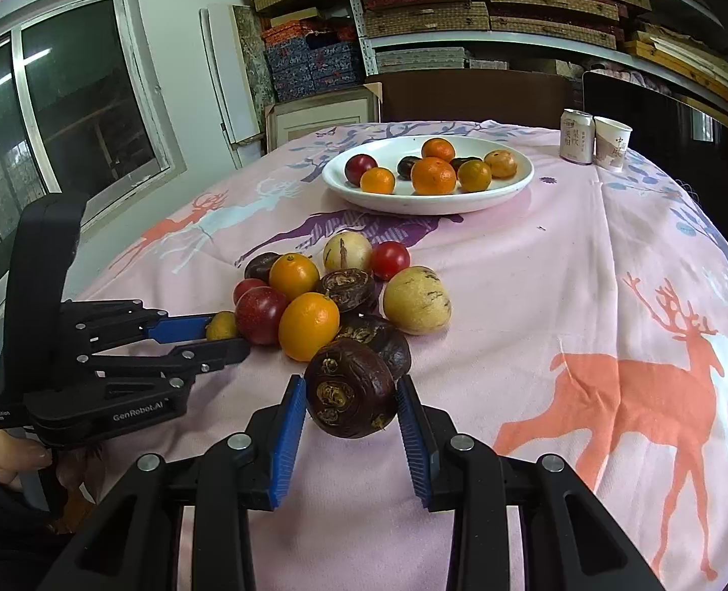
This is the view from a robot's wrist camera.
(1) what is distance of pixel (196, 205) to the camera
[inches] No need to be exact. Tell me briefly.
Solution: The image puts pixel (196, 205) at a depth of 18 inches.
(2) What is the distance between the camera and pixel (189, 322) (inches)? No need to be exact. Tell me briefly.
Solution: The distance between the lens and pixel (189, 322) is 8 inches.
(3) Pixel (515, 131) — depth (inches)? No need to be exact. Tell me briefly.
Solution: Pixel (515, 131) is at a depth of 21 inches.
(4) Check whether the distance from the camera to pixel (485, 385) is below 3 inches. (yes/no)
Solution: No.
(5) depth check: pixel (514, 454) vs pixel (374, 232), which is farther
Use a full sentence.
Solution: Between pixel (514, 454) and pixel (374, 232), the object deeper in the scene is pixel (374, 232).
